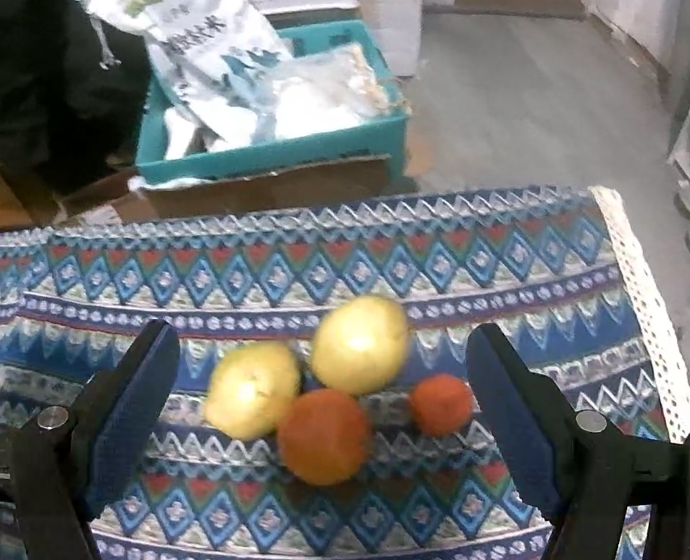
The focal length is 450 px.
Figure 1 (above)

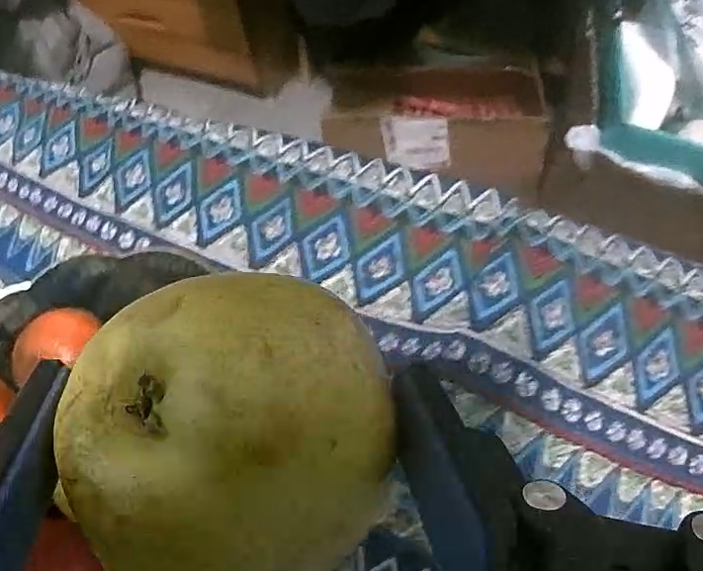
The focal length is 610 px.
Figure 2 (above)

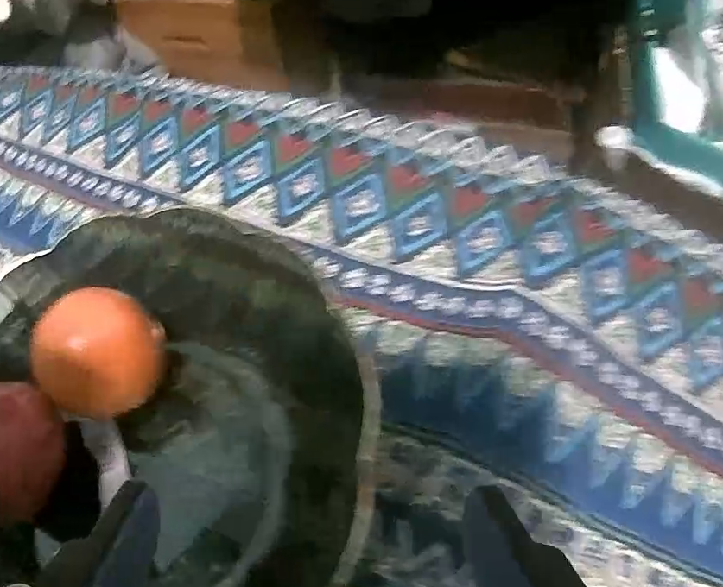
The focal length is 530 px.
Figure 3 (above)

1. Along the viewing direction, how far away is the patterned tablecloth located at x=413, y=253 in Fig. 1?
15.5 inches.
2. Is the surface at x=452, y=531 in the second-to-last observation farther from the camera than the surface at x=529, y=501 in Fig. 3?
No.
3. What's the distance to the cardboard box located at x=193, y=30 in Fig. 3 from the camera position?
29.4 inches.
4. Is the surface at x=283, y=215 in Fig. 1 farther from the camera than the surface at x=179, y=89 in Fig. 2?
No.
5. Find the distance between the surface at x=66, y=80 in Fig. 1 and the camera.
22.4 inches.
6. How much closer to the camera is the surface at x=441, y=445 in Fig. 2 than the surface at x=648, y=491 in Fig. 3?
4.4 inches.
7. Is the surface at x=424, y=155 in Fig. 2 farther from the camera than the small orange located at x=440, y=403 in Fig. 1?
Yes.
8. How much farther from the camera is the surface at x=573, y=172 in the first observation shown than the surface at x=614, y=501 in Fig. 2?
25.9 inches.
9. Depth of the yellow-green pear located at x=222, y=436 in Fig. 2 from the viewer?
3.5 inches.
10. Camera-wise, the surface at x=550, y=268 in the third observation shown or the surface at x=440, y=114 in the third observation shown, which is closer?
The surface at x=550, y=268 in the third observation shown.
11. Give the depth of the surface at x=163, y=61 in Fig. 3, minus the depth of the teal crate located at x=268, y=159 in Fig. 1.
11.8 inches.
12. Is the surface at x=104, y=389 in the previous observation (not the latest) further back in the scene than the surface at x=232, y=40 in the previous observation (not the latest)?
No.
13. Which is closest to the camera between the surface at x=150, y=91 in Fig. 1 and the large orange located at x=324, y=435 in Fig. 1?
The large orange located at x=324, y=435 in Fig. 1.
